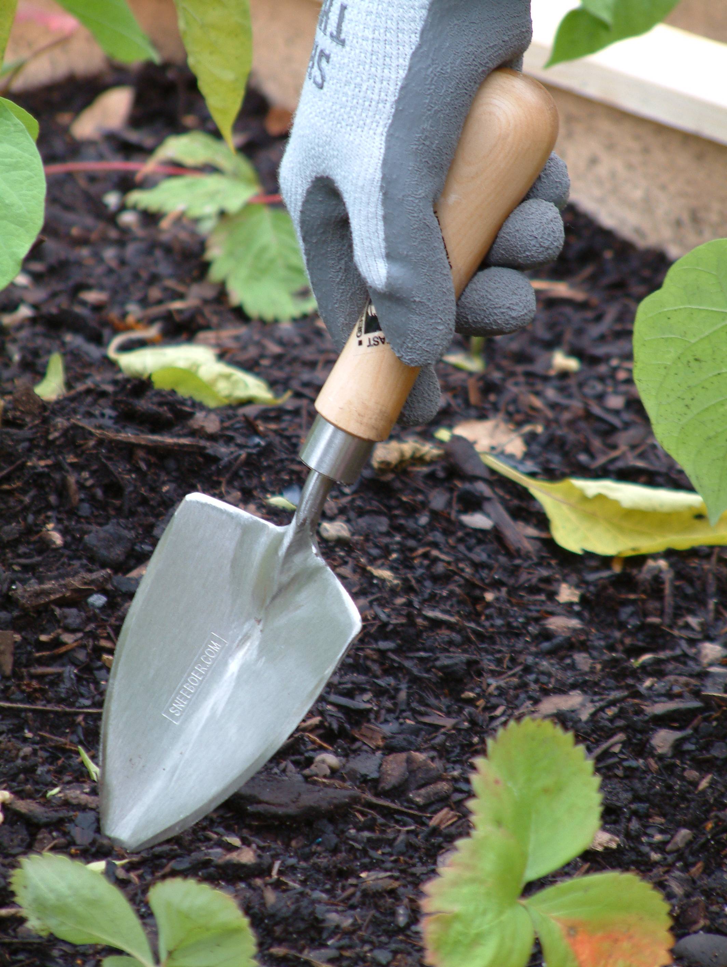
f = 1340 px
the seedling at (232, 226) depth estimate	0.659 metres
depth offset the green leaf at (197, 366) relative to the wood chip at (61, 590)	0.105 metres
the wooden trowel handle distance from lens	0.393 metres
